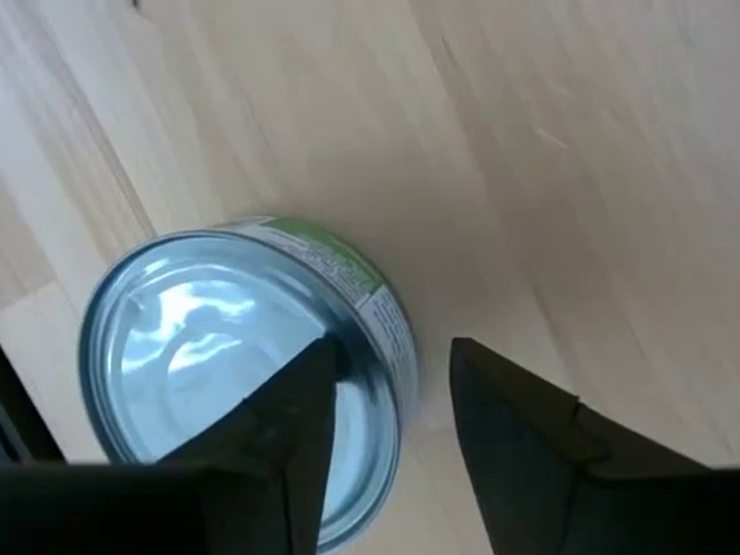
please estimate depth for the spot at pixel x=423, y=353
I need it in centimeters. About 13.9cm.
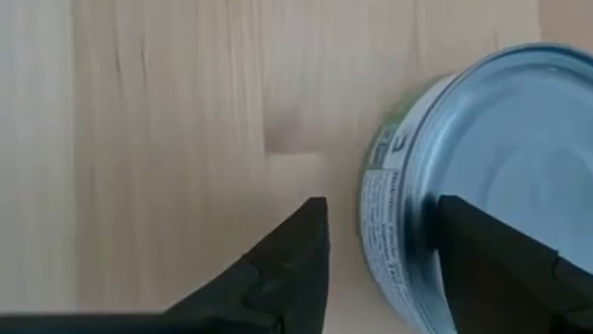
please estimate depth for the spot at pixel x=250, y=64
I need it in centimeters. About 12.8cm.
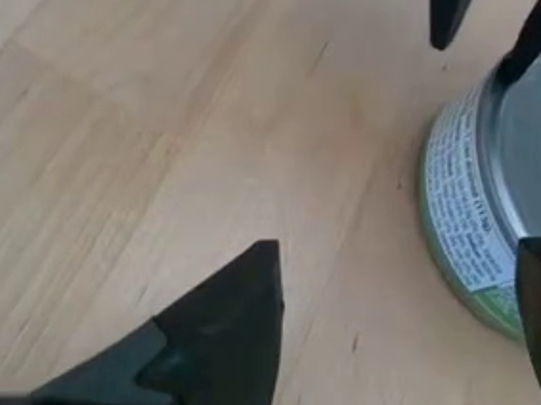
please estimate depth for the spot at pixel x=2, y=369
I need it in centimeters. About 13.3cm.
